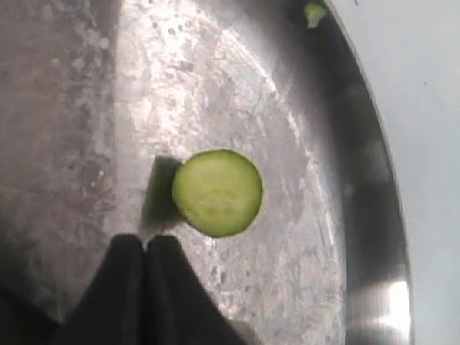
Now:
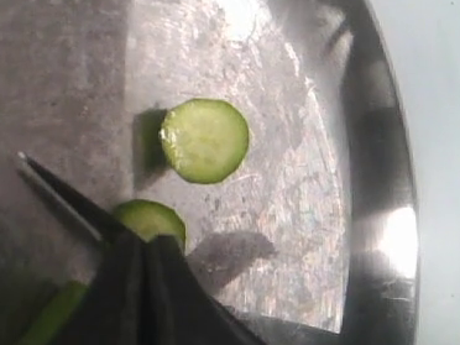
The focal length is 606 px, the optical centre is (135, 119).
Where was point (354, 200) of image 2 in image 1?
[349, 276]
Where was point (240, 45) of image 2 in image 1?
[247, 114]
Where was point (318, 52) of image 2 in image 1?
[317, 126]
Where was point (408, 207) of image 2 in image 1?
[402, 281]
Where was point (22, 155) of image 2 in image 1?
[38, 222]
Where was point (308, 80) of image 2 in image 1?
[308, 153]
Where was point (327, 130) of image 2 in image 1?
[325, 203]
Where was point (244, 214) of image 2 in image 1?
[248, 289]
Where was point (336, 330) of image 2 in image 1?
out of view
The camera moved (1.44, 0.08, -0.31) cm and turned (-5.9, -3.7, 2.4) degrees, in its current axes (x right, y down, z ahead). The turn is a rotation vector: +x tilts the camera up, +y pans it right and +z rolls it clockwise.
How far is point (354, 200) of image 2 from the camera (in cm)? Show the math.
In image 1: (349, 276)
Lens distortion: small
With the camera's turn undone = (349, 276) rotated by (5.9, 3.7, -2.4) degrees = (394, 204)
Disparity in x = 394 - 354 = 40 px
Pixels from centre = 394 - 135 = 259 px
Depth = (focal length * move right - pixels from centre * move ahead) / disparity = (606 * 1.44 - 259 * (-0.31)) / 40 = (872.64 - (-80.29)) / 40 = 952.93 / 40 = 23.8 cm
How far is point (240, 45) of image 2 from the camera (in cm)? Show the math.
In image 1: (247, 114)
Lens distortion: small
With the camera's turn undone = (247, 114) rotated by (5.9, 3.7, -2.4) degrees = (287, 45)
Disparity in x = 287 - 240 = 47 px
Pixels from centre = 287 - 135 = 152 px
Depth = (focal length * move right - pixels from centre * move ahead) / disparity = (606 * 1.44 - 152 * (-0.31)) / 47 = (872.64 - (-47.12)) / 47 = 919.76 / 47 = 19.6 cm
